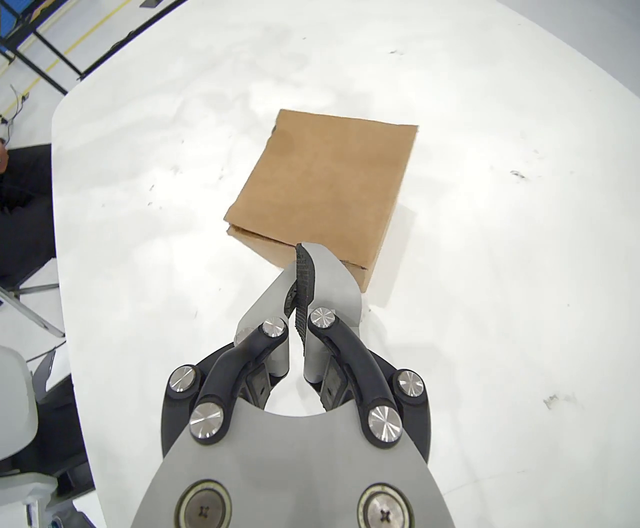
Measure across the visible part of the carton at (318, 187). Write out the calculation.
Real span ≈ 8.0 cm
Edge pixels: (253, 168), (394, 210)
Span in pixels = √((394 - 253)² + (210 - 168)²) = 147 px
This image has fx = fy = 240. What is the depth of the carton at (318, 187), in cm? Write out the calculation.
Depth = focal length · real span / span in pixels = 240 · 8.0 / 147 = 13.1 cm
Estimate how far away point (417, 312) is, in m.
0.168
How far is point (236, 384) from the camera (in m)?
0.066
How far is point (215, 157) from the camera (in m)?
0.260
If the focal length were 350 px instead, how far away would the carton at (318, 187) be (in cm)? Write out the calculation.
Depth = focal length · real span / span in pixels = 350 · 8.0 / 147 = 19.0 cm
